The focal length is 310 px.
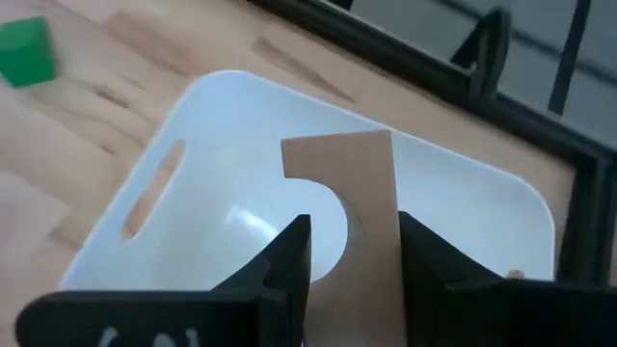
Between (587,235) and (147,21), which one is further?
(147,21)

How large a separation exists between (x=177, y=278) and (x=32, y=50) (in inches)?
7.80

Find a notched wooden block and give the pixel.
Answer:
(349, 212)

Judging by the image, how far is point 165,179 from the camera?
0.718ft

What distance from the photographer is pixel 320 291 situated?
8.7cm

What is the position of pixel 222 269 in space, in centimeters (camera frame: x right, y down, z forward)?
(-5.7, 6.0, 19.7)

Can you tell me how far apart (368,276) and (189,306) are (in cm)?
5.5

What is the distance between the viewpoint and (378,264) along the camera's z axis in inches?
3.16

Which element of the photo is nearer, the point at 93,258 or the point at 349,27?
the point at 93,258

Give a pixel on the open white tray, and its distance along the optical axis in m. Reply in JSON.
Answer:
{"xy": [193, 226], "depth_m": 0.205}

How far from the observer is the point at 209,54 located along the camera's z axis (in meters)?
0.26

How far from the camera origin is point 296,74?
26.4cm

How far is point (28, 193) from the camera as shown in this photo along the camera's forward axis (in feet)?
0.67

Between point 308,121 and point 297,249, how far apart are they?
0.356 feet

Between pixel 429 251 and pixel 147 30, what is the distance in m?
0.29

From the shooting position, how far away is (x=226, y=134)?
20.5 cm

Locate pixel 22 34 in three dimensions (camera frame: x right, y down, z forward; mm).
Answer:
(-216, -105, 230)

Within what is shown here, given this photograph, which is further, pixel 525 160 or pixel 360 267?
pixel 525 160

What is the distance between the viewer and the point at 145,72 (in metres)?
0.25
